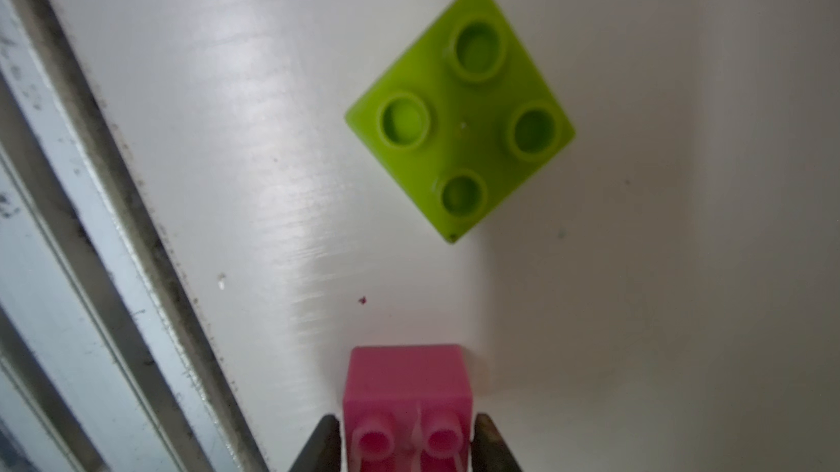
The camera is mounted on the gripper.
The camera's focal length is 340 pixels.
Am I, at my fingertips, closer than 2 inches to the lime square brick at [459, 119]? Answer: No.
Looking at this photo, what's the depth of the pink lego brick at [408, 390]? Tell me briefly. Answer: Roughly 3.4 inches from the viewpoint.
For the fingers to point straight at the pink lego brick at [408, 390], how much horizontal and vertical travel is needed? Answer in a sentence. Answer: Translate 0.0 inches to the right and 0.8 inches up.
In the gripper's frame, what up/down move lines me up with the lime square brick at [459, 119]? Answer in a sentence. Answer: The TCP, moving up or down in the gripper's own frame to center on the lime square brick at [459, 119], needs to go 3.1 inches up.
